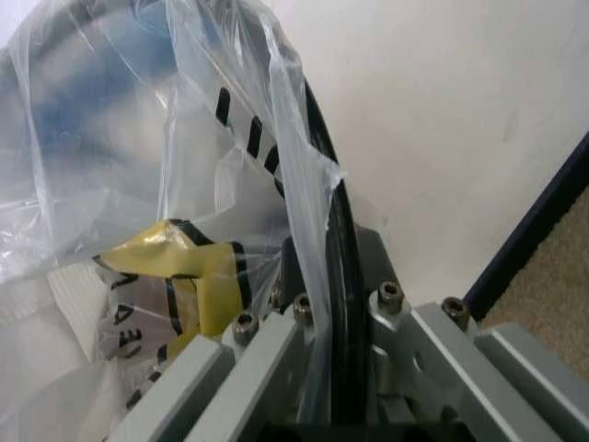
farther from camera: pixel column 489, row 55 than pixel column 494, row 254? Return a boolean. false
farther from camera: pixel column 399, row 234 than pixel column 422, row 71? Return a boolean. true
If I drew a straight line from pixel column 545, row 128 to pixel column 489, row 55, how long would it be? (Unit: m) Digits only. 0.126
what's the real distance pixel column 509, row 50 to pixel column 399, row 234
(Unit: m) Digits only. 0.219
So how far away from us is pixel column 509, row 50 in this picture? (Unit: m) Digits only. 0.371
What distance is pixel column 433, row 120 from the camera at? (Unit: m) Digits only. 0.385
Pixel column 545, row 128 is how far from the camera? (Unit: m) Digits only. 0.410
